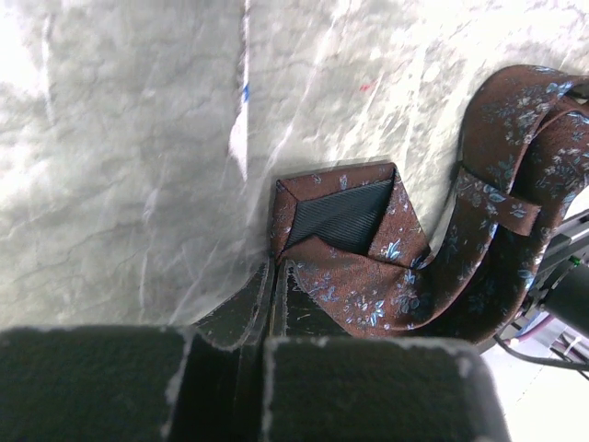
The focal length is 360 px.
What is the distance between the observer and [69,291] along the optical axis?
11.1cm

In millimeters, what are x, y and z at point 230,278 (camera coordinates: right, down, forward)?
(-25, 22, 145)

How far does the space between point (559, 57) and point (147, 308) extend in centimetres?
24.0

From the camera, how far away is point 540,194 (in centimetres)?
17.0

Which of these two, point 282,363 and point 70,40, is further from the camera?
point 70,40

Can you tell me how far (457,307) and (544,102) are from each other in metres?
0.123

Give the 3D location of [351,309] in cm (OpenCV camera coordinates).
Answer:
(2.8, 4.2, 17.6)

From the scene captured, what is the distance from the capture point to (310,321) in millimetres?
82

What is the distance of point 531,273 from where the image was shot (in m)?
0.189

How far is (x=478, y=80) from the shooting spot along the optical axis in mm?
166

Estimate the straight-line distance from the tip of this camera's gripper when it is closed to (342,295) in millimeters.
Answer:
39

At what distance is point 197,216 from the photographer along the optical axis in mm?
123

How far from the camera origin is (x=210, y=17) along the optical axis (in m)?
0.094

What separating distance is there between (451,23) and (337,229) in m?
0.093

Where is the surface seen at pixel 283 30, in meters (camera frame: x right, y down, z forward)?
(-0.003, -0.057, 0.107)

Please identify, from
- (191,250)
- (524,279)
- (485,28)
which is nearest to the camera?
(191,250)

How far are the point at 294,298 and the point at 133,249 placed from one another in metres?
0.056

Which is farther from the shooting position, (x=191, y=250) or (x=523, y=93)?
(x=523, y=93)

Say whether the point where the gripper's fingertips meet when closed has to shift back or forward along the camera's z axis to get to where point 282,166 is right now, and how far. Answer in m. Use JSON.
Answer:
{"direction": "back", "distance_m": 0.018}

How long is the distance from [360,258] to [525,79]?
4.36 inches

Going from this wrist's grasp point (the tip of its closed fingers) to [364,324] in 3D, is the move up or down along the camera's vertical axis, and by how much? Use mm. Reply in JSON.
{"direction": "down", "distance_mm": 34}

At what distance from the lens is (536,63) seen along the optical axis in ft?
0.608

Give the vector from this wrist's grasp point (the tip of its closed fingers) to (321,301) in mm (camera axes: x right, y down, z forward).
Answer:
(19, 17, 13)

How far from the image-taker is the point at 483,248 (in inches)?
7.26

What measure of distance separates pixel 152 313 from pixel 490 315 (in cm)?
18.5

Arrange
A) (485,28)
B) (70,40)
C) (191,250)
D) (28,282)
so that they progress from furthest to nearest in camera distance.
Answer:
(485,28) > (191,250) > (28,282) > (70,40)

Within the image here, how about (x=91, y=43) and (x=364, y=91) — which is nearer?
(x=91, y=43)
